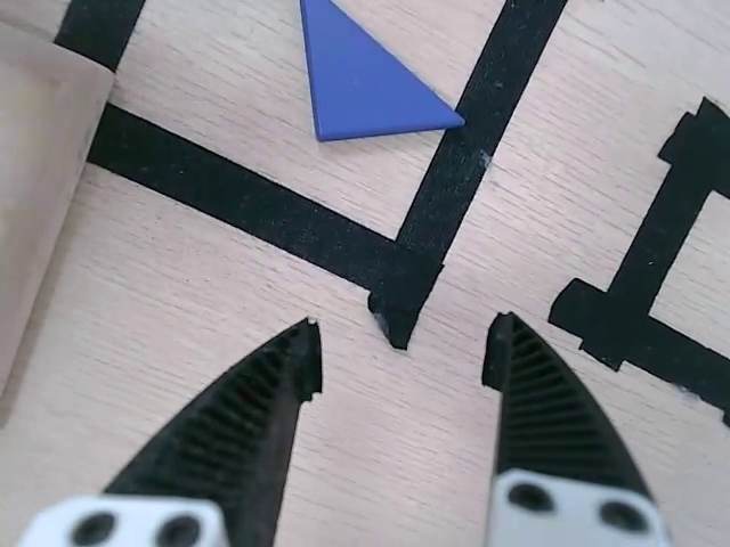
Prompt: how far point [400, 359] from point [505, 508]
Answer in centimeters.
Response: Around 10.8 centimeters.

Prompt: What distance is point [400, 359] from the camera at (centimeters)?
Response: Around 18.0 centimeters.

Prompt: the depth at point [139, 138] (centimeters)?
Response: Around 16.1 centimeters.

Prompt: How far is point [617, 503] from me, looking through this camera (centimeters)?
Response: Around 7.3 centimeters.

Prompt: Would point [603, 270] be farther from the viewpoint than point [505, 508]? Answer yes or no.
Response: Yes.

Prompt: How far do you reckon point [488, 94] is from point [603, 270] (centimeters)?
Response: Around 7.5 centimeters.

